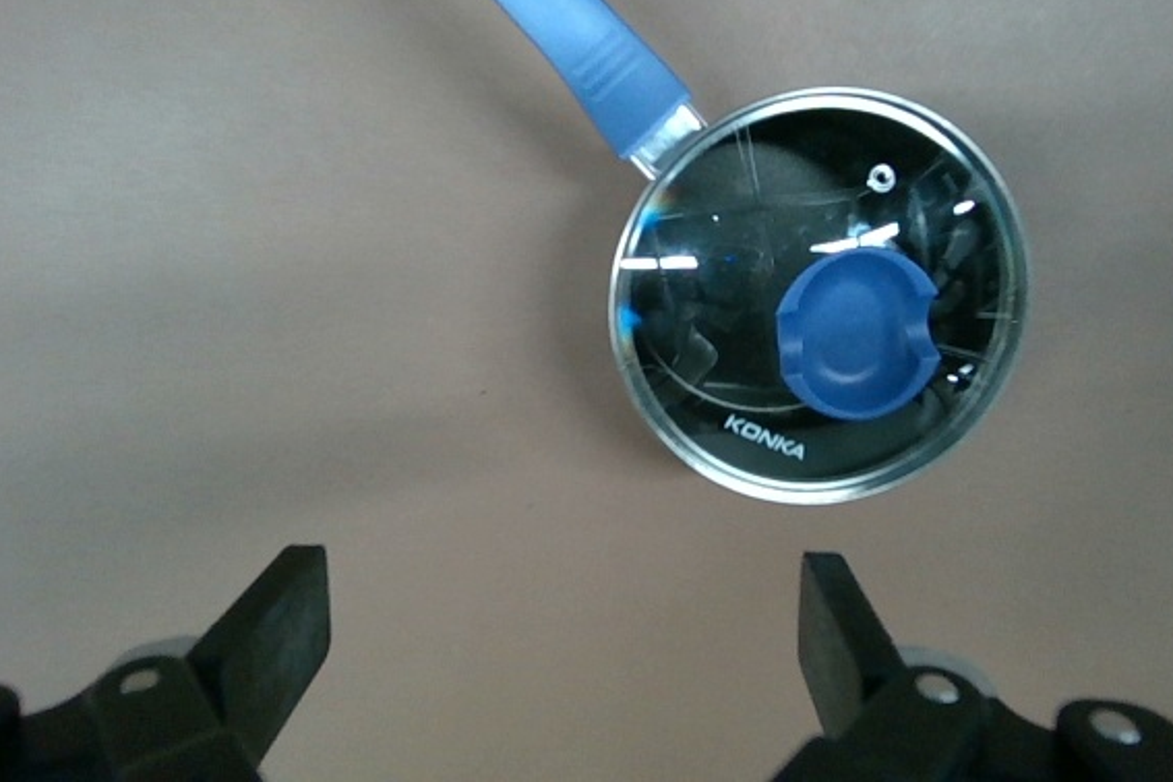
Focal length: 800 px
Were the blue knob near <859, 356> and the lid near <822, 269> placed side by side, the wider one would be the lid.
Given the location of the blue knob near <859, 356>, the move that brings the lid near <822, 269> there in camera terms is 1 cm to the right, 3 cm down and 1 cm forward.
